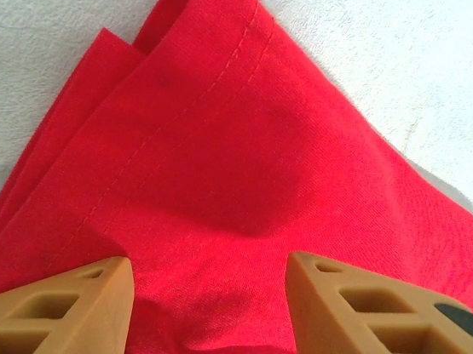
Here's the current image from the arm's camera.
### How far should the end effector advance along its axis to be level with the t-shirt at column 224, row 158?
approx. 0.016m

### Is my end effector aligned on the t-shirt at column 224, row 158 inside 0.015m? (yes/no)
no

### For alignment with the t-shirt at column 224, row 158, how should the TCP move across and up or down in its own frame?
right: 0.005m and up: 0.027m

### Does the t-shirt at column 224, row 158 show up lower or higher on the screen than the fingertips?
higher

